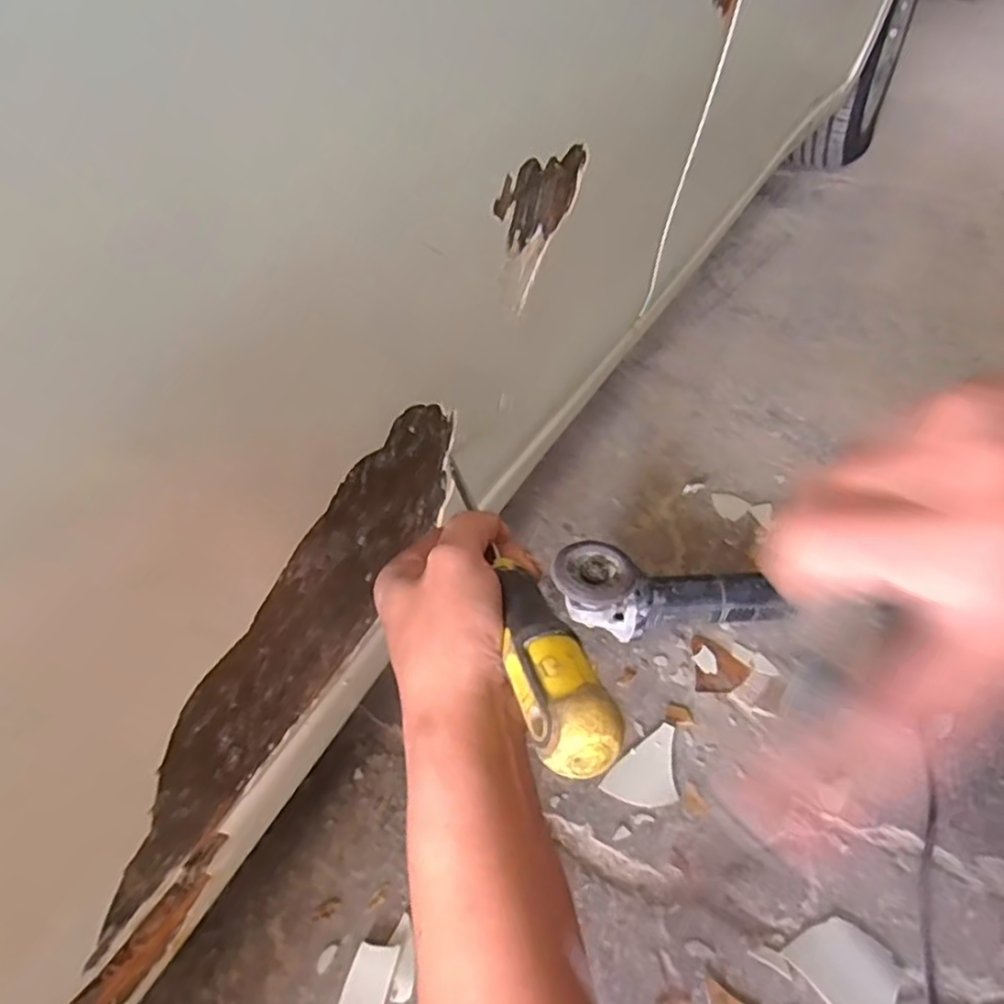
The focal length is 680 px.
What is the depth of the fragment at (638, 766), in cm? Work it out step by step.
Edge pixels: (664, 722), (664, 807)
True span ≈ 8.4 cm
Span in the image = 807 − 722 = 85 px
Distance = focal length × true span / span in the image = 680 × 8.4 / 85 = 67.2 cm
